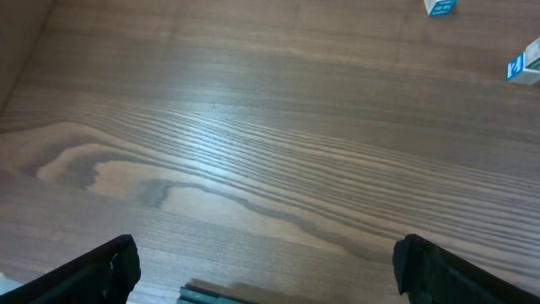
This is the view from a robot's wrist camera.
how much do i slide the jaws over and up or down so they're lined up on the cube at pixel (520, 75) right 331 mm, up 5 mm
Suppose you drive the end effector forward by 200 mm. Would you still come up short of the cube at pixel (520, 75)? yep
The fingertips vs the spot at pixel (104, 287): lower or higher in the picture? higher
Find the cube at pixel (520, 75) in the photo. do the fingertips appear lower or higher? lower
